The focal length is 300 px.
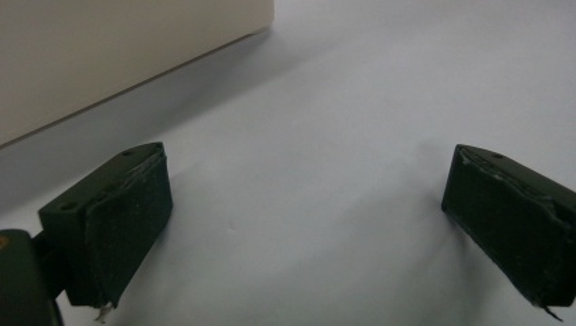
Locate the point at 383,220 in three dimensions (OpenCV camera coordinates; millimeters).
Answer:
(32, 19, 98)

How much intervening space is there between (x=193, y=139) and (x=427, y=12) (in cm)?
12.2

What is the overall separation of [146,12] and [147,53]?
0.01 m

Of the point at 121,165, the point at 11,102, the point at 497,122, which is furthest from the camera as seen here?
the point at 497,122

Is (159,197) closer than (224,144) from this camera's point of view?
Yes

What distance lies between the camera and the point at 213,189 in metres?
0.10

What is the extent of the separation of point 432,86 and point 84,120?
0.452 feet

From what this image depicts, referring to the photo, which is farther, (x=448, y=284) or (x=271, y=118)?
(x=271, y=118)

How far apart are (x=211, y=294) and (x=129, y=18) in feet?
0.30

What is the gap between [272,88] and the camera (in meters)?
0.12

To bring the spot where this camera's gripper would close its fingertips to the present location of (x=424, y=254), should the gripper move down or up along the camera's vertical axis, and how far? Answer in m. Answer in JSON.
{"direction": "down", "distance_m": 0.022}

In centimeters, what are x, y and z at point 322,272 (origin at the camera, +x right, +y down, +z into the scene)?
(1.1, 3.4, 9.1)

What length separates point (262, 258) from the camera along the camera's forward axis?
0.09 meters

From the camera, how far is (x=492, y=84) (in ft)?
0.40

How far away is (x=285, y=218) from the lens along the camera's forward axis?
98 millimetres

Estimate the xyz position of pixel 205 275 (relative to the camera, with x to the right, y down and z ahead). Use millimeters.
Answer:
(-25, 34, 90)

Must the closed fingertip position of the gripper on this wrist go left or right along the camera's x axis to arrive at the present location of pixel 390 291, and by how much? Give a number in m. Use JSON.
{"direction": "right", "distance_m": 0.022}

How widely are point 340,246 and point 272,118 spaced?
0.172 ft

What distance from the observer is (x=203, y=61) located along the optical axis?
12.3 centimetres

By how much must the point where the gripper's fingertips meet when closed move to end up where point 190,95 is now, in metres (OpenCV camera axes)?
(-0.048, -0.034, 0.003)

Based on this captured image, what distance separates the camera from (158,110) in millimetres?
113

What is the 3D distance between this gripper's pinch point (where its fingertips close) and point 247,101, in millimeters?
41

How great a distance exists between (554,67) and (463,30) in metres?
0.04

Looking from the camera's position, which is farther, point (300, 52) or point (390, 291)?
point (300, 52)

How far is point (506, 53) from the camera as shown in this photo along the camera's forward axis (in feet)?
0.42

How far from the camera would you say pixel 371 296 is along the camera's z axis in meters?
0.09

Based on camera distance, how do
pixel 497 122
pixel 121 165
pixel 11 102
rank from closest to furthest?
pixel 121 165, pixel 11 102, pixel 497 122
